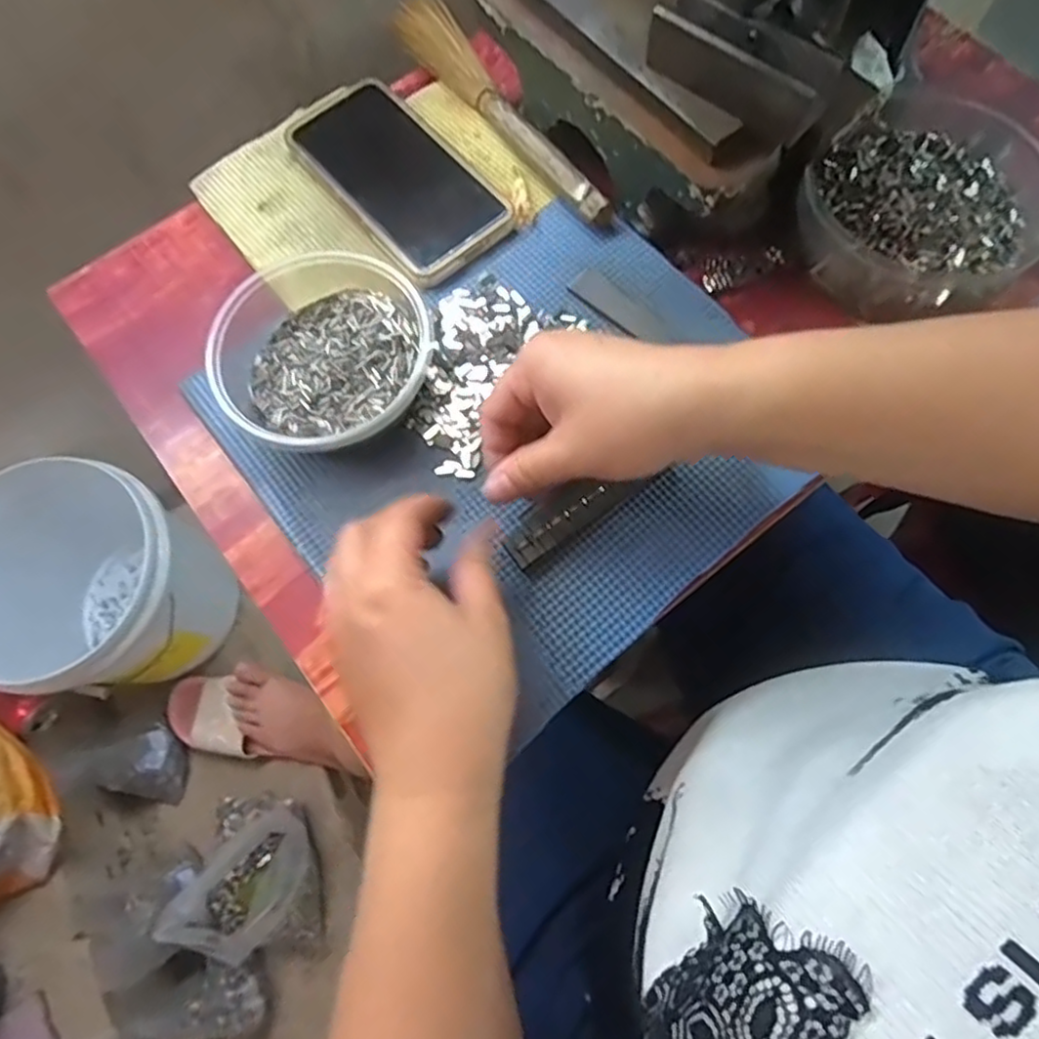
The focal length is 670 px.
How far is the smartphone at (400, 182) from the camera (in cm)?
41.9
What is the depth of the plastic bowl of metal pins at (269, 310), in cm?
36.2
